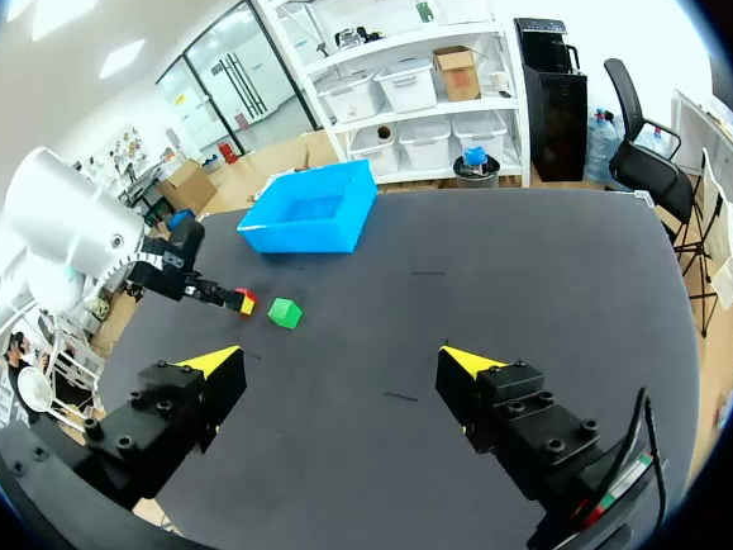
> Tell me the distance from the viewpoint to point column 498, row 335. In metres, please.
0.260
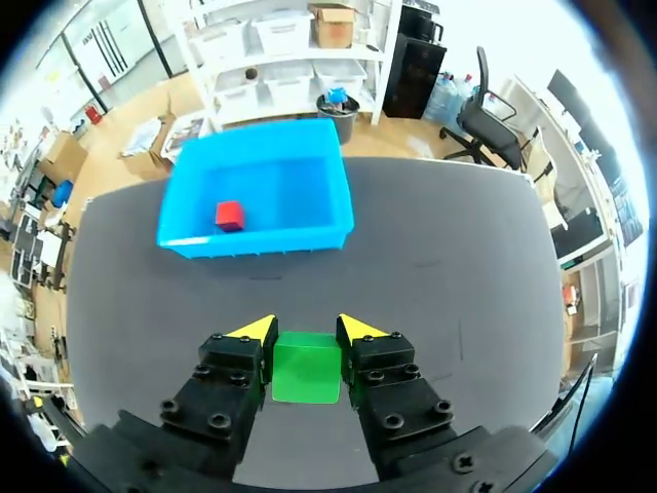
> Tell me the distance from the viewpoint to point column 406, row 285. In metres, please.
0.254
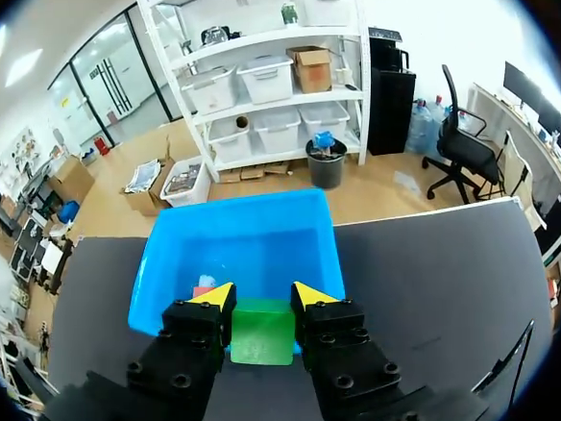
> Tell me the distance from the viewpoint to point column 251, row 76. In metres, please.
0.887
